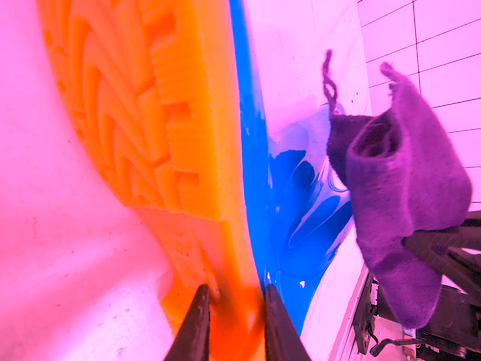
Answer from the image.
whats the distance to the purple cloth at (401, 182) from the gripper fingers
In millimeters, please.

around 110 millimetres

